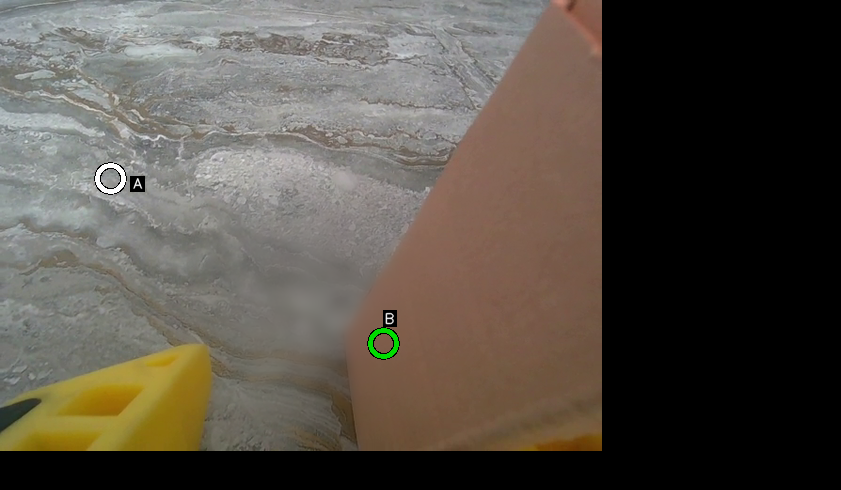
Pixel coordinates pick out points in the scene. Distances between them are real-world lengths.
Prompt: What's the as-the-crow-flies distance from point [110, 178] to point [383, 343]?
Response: 0.12 m

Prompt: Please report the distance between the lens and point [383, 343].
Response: 0.09 m

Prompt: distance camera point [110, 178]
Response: 0.15 m

